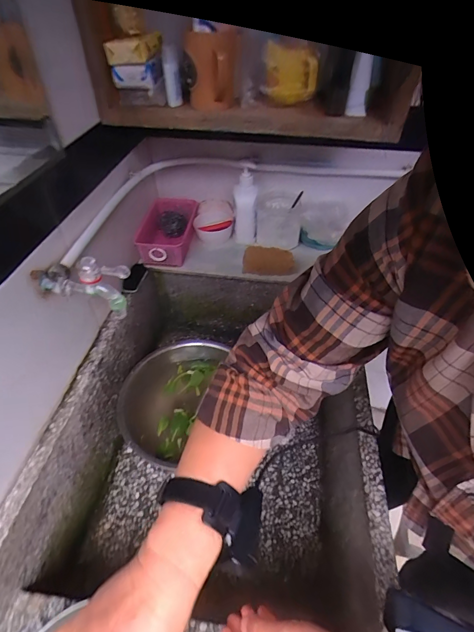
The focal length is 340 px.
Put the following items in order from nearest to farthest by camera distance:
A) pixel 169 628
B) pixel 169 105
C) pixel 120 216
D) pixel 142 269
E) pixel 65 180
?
pixel 169 628
pixel 65 180
pixel 169 105
pixel 120 216
pixel 142 269

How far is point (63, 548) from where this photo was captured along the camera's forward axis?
21.23 inches

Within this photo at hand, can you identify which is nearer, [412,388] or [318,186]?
[412,388]

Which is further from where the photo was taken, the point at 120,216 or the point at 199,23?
the point at 120,216

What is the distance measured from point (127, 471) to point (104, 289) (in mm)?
399

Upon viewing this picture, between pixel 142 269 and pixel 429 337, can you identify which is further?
pixel 142 269

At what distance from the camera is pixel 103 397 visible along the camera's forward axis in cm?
62.6

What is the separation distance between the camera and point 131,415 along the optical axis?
2.235ft

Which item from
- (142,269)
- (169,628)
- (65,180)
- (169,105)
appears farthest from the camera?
(142,269)

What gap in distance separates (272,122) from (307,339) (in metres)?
0.42

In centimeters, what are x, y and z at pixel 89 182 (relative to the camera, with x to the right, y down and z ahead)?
(-26.1, -23.6, 61.0)

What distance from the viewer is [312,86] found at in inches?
22.55

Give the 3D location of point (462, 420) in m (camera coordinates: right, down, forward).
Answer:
(0.172, 0.079, 0.262)

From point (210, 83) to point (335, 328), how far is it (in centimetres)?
47.3

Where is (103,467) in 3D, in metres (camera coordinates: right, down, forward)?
(-0.248, 0.283, 0.642)

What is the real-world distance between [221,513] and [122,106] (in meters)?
0.58

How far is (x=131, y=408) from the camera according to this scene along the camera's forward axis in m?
0.69

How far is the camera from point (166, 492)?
11.95 inches

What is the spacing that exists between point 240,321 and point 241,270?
0.543 feet

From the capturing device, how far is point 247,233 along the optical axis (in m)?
0.82

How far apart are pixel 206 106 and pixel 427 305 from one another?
0.50m

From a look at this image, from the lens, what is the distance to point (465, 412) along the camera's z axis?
25.9cm

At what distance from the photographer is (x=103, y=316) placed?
65.3 centimetres
